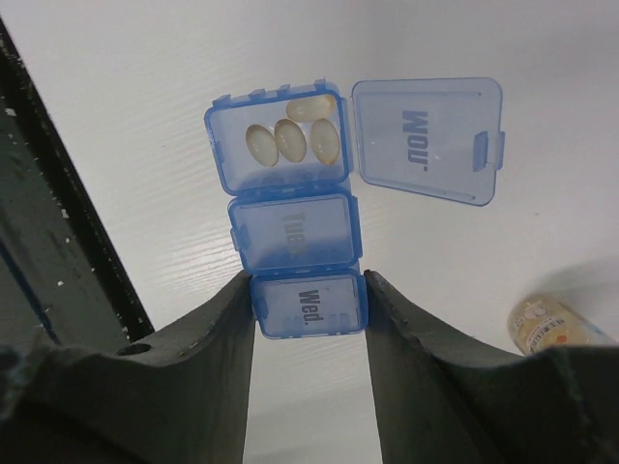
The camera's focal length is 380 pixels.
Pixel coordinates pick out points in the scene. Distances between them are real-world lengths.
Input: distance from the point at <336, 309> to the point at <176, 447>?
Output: ~7.1 cm.
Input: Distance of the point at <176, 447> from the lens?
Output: ~6.6 cm.
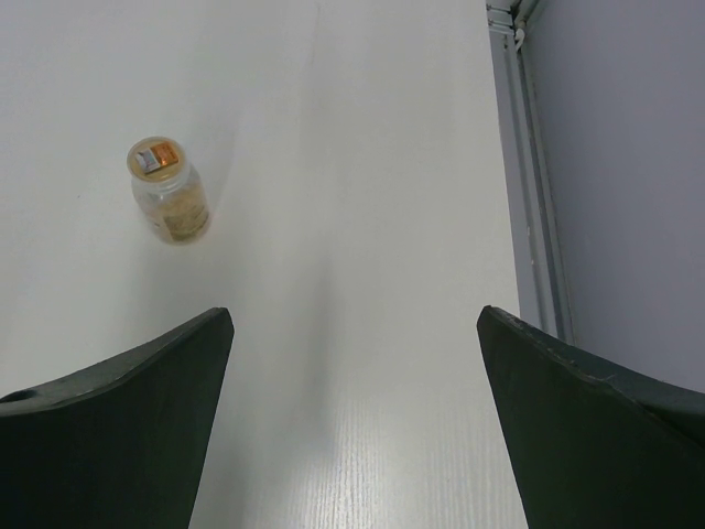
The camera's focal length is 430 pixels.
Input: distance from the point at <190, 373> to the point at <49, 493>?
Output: ~4.8 cm.
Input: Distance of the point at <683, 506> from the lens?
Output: ~6.1 cm.
